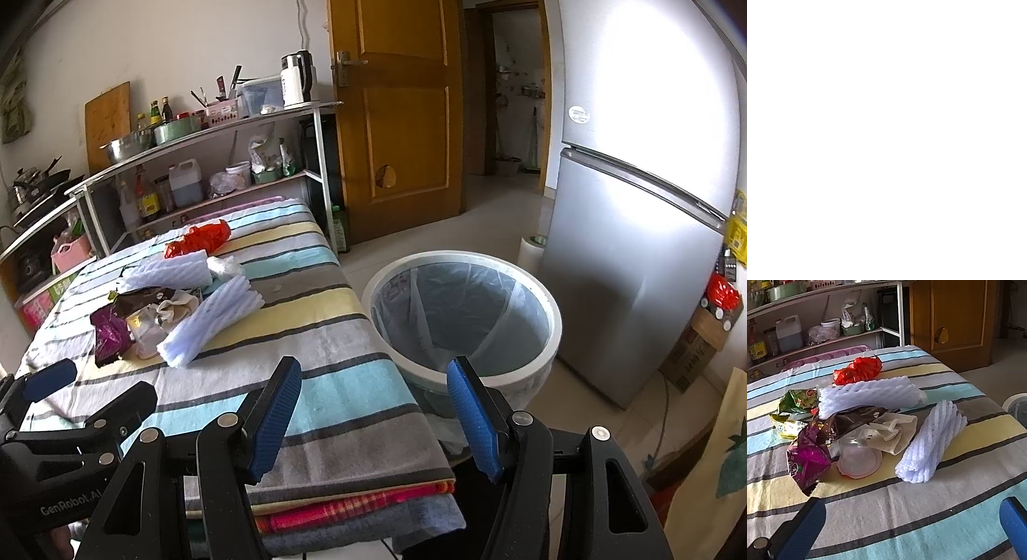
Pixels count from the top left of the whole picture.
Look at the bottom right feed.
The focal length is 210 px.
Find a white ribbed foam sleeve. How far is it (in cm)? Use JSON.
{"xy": [932, 441], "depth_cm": 19.7}
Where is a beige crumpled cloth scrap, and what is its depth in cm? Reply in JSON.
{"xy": [896, 430], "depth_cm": 20.1}
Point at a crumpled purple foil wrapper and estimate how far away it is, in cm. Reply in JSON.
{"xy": [807, 464], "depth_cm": 18.0}
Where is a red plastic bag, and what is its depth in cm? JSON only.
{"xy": [857, 371], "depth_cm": 30.7}
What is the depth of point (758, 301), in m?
0.69
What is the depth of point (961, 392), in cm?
32.6
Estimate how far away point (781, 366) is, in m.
1.09
